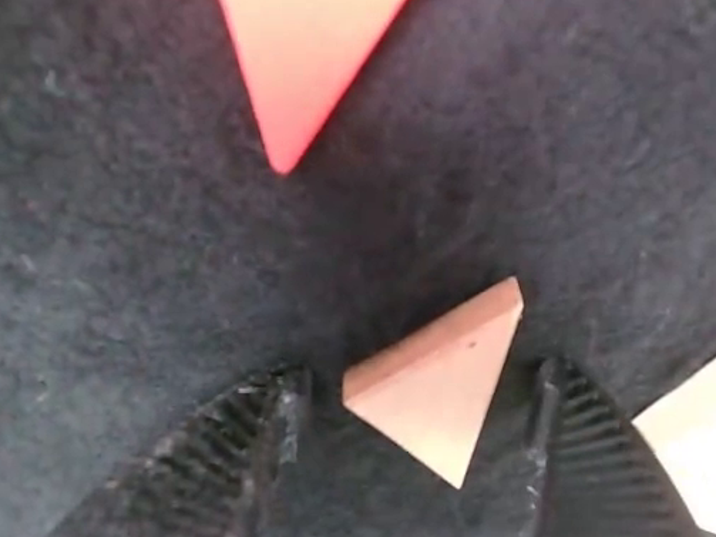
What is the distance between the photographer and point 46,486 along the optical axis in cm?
12.9

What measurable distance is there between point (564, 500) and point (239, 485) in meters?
0.045

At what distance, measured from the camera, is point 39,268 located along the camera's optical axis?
9.7 cm

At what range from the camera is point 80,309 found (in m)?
0.103

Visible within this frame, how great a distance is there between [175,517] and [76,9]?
6.4cm

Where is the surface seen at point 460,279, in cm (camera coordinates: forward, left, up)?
(10.5, -1.7, -0.2)

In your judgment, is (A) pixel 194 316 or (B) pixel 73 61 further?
(A) pixel 194 316

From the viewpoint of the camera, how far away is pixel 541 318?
11.1 centimetres

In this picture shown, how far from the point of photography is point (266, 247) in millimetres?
98

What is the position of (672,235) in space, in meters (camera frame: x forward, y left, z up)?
(0.102, -0.049, 0.005)

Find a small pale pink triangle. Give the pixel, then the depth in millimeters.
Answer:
(437, 403), 115 millimeters

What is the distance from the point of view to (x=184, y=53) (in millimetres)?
80

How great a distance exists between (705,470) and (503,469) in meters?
0.042

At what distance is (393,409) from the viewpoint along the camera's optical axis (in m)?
0.115

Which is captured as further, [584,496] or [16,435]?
[16,435]

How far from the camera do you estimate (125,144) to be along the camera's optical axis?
86 mm

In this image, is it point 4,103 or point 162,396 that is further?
point 162,396

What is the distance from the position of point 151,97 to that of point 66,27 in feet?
0.040

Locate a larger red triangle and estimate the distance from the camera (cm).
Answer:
(316, 36), 7.2 cm
